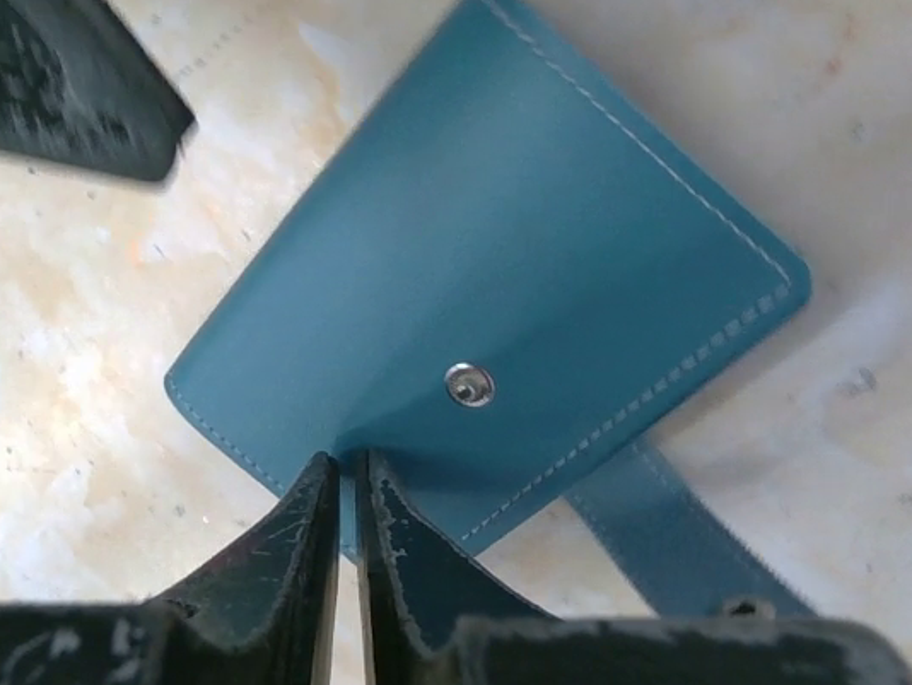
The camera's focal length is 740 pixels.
Measured from the camera's view, what's the offset of the small metal snap at (470,383) from the teal cover at (509,238) in left/right, up/down and forward/back?
Options: 0.005 meters to the left, 0.024 meters down and 0.012 meters forward | 0.005 meters to the left, 0.024 meters up and 0.012 meters forward
Answer:
0.005 meters to the left, 0.024 meters down and 0.012 meters forward
Is the teal cover at (509,238) wider than what fits between fingers that open to 0.032 meters?
Options: Yes | No
Answer:
Yes
